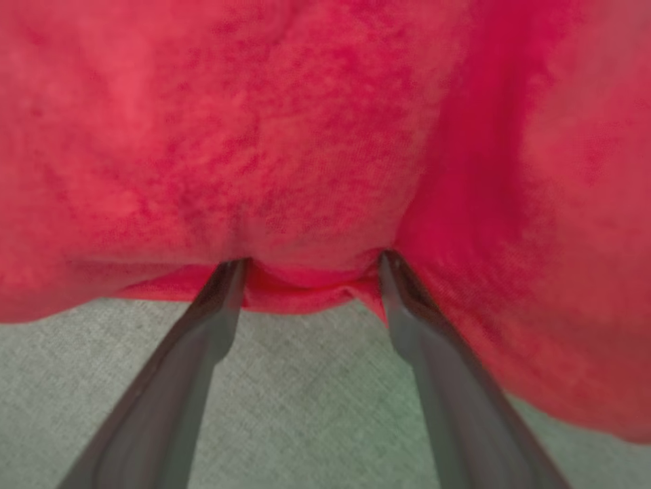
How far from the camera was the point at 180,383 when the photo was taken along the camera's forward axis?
0.07 meters

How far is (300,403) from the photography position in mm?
100

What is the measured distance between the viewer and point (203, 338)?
2.94 inches

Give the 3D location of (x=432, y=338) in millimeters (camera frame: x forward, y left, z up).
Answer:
(74, -23, -21)

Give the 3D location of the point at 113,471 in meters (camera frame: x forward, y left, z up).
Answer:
(0.050, 0.034, -0.036)

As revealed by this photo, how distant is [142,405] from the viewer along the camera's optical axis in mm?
59

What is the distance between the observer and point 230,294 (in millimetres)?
87

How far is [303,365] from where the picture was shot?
0.328 ft

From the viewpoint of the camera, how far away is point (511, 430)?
57 mm

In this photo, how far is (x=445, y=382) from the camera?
0.218 feet

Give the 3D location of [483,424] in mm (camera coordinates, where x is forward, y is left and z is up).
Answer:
(59, -28, -32)

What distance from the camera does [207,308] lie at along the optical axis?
82 mm
